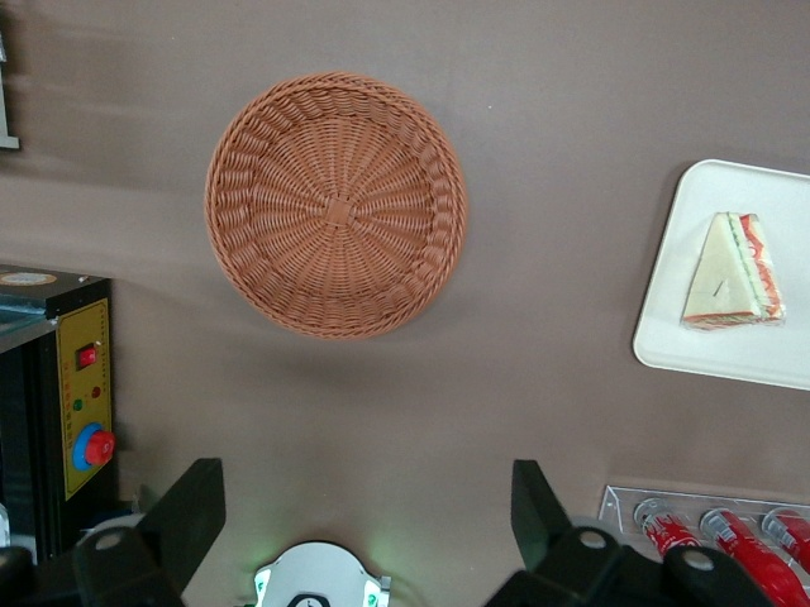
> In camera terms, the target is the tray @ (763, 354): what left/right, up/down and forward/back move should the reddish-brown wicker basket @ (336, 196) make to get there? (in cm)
right by 55.7, then down by 19.4, then forward by 6.6
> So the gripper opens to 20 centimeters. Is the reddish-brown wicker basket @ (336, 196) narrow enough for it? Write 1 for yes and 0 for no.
0
